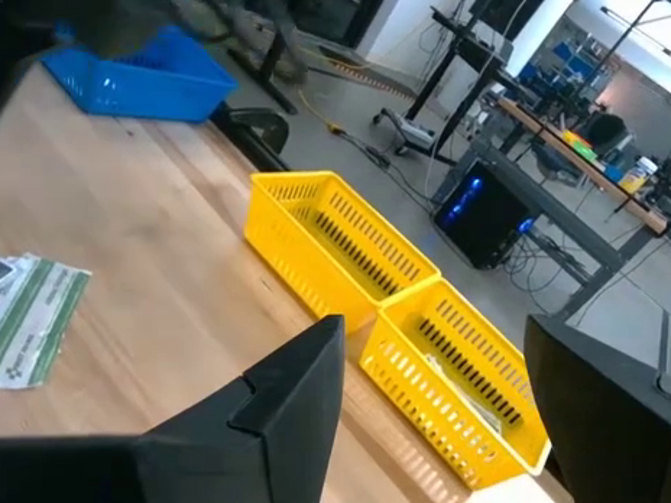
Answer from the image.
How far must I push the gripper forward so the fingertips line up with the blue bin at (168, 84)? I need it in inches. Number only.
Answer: 14.6
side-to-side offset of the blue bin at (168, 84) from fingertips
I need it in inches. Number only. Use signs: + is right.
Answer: -9.0
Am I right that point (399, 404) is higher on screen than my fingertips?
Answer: No
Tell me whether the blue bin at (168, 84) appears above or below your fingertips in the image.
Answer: Above
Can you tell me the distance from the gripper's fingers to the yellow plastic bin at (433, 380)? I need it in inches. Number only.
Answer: 8.8
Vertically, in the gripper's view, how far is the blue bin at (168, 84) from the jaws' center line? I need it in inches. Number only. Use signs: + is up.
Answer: 1.9
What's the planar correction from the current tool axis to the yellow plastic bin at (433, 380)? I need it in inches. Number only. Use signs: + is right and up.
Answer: (0.5, -5.5)
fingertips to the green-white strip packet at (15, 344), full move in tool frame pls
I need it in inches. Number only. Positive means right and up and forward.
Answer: (-8.0, -2.7, 4.2)
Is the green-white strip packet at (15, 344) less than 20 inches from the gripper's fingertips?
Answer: Yes
